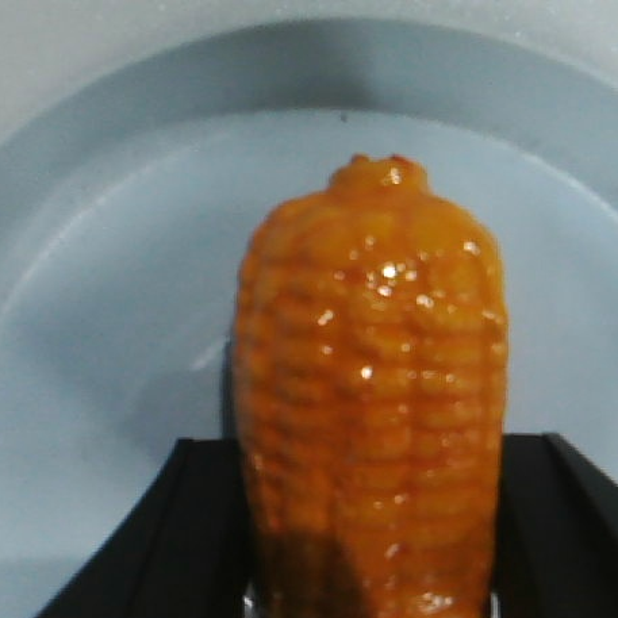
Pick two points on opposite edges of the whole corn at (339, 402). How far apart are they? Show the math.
Real size ≈ 3.9 cm
Opposite edges: (235, 402), (503, 402)
Size in the image = 503 - 235 = 268 px
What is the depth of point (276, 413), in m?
0.09
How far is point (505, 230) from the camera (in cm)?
13.2
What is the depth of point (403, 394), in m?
0.09
